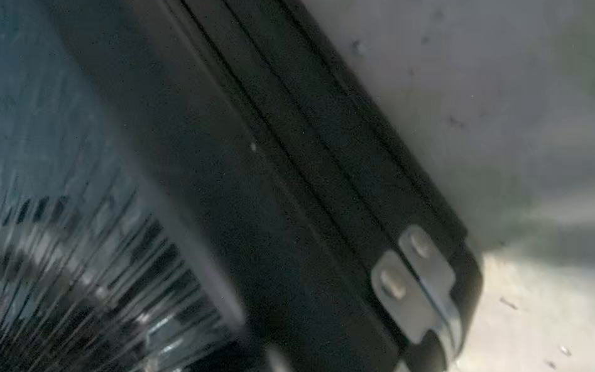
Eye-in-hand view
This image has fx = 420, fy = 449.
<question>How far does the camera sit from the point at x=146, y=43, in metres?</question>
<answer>0.073 m</answer>
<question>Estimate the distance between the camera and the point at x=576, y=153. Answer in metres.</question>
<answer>0.096 m</answer>
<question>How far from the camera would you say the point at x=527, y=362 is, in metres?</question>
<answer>0.123 m</answer>
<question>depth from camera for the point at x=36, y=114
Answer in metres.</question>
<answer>0.090 m</answer>
